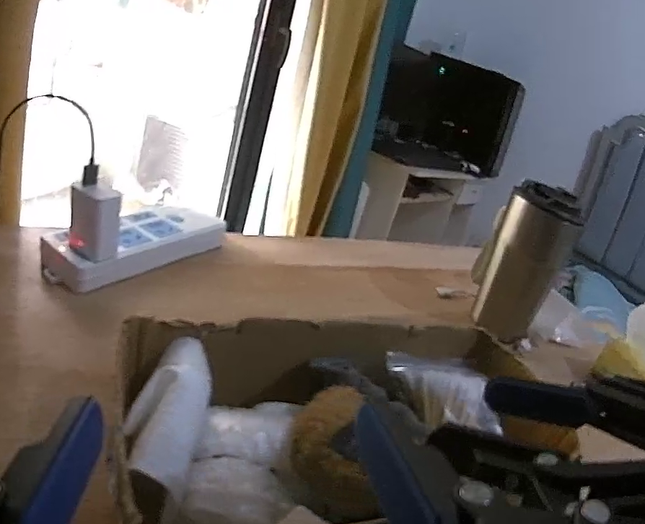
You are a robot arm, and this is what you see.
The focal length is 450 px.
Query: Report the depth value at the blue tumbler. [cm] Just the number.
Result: not in this picture
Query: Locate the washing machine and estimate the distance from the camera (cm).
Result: not visible
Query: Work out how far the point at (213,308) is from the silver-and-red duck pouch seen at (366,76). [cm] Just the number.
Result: not in this picture
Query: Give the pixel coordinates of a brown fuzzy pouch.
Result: (327,447)
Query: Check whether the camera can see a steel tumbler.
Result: yep
